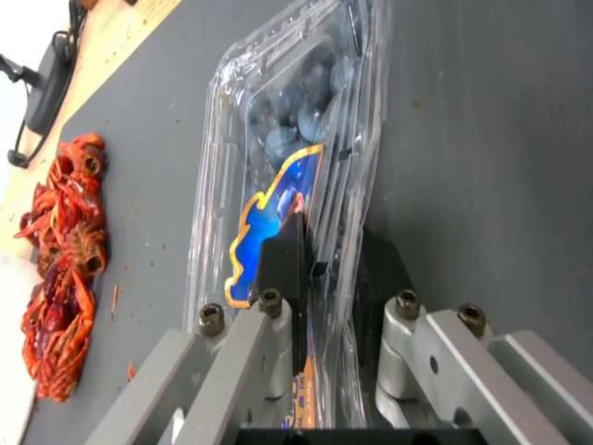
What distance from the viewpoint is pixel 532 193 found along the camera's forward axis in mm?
107

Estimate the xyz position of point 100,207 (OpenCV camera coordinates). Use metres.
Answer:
(-0.206, -0.013, 0.310)

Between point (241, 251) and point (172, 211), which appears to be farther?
point (172, 211)

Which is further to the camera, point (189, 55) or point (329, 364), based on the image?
point (189, 55)

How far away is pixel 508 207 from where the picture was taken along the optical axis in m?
0.11

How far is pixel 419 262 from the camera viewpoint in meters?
0.12

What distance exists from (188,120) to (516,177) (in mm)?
234

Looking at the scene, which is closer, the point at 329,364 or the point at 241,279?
the point at 329,364

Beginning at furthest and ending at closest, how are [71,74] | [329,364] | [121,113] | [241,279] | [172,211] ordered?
[71,74], [121,113], [172,211], [241,279], [329,364]

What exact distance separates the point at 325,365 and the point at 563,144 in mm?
104

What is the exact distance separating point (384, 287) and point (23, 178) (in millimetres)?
752

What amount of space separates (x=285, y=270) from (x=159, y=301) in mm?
166

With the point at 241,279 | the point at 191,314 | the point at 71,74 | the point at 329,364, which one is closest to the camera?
the point at 329,364

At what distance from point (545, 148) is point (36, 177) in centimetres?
70.3

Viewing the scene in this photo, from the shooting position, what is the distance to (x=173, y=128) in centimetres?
27.0

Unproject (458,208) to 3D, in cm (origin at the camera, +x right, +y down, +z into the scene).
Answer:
(6.4, -0.5, 12.0)

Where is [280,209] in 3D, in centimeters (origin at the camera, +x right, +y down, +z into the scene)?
(-0.9, -0.5, 14.0)

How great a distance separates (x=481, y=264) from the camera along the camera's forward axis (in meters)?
0.11

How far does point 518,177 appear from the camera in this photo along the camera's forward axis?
0.11 m

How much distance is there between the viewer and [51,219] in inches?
12.74

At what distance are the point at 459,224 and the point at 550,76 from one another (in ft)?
0.17

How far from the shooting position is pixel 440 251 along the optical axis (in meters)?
0.12

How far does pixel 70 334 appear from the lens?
26.6 cm
